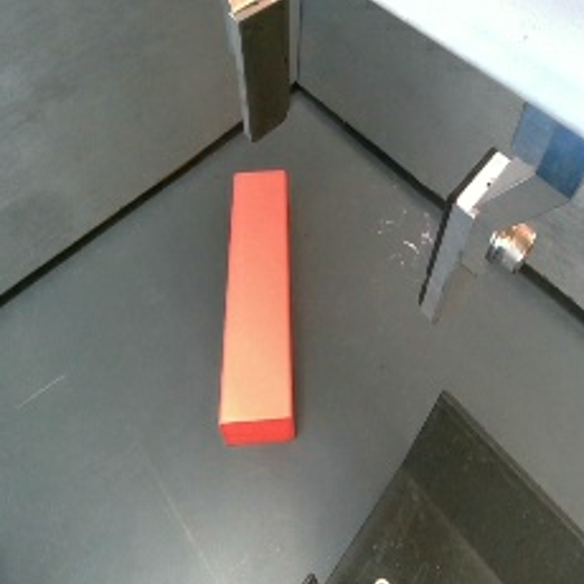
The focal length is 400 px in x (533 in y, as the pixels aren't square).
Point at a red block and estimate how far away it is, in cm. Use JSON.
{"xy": [255, 407], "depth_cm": 21.7}
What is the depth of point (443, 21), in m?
0.076
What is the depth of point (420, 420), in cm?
24.0
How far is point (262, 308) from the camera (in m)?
0.247
